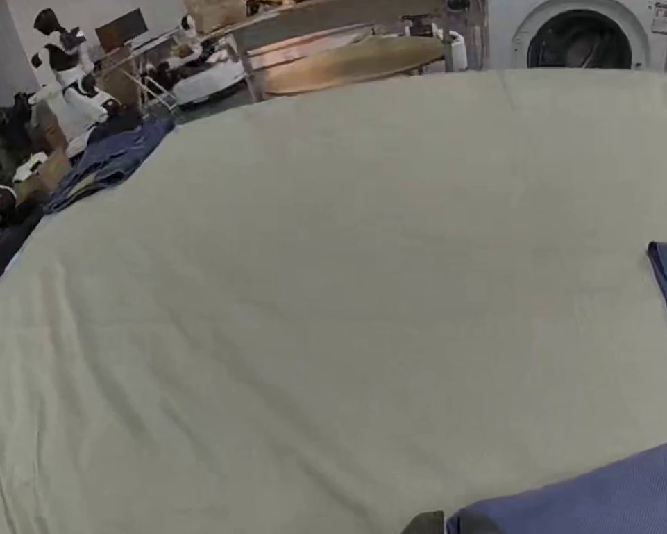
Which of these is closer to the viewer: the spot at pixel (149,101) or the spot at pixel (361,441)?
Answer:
The spot at pixel (361,441) is nearer the lens.
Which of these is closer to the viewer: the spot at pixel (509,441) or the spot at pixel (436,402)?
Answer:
The spot at pixel (509,441) is nearer the lens.
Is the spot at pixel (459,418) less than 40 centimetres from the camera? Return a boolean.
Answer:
true
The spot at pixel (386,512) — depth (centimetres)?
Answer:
The depth is 18.6 centimetres.
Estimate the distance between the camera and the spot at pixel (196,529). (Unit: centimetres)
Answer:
I'd estimate 21.1 centimetres.
